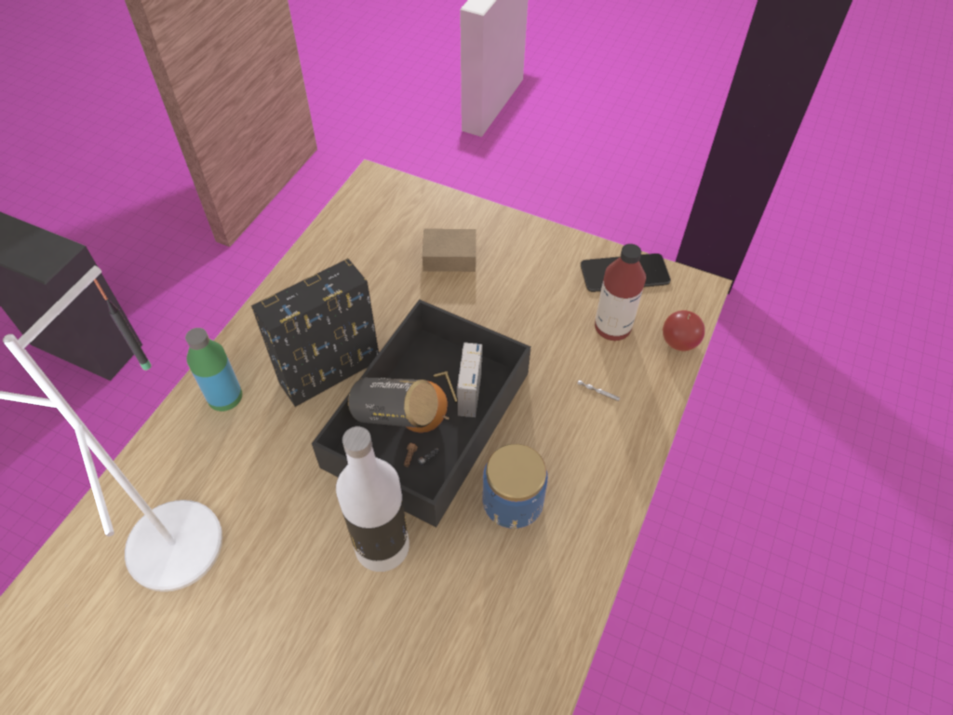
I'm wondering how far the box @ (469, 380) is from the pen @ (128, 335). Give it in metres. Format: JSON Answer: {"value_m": 0.49}
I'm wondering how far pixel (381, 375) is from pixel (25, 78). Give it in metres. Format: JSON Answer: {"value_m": 2.73}
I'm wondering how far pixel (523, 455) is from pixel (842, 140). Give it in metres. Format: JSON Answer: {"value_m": 2.44}
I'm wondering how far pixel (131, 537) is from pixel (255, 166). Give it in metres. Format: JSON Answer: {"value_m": 1.71}
